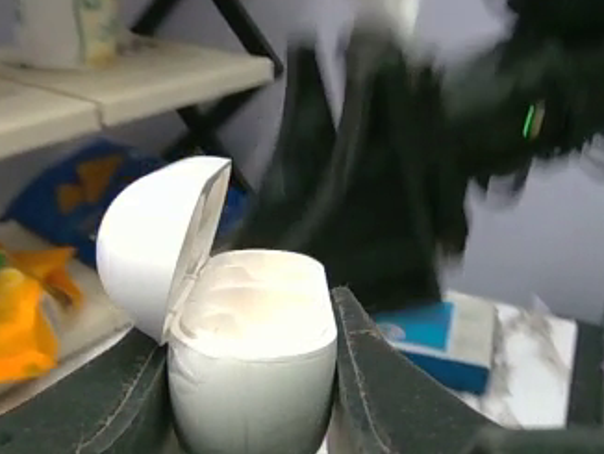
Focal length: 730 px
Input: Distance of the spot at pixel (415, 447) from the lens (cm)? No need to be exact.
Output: About 7 cm.
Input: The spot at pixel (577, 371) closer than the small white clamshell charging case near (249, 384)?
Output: No.
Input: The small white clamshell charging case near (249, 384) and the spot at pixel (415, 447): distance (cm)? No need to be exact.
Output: About 3 cm.
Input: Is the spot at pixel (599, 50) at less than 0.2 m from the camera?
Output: No.
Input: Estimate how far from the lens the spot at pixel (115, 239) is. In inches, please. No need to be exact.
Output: About 4 in.
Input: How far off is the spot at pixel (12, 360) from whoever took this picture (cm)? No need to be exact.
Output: About 56 cm.
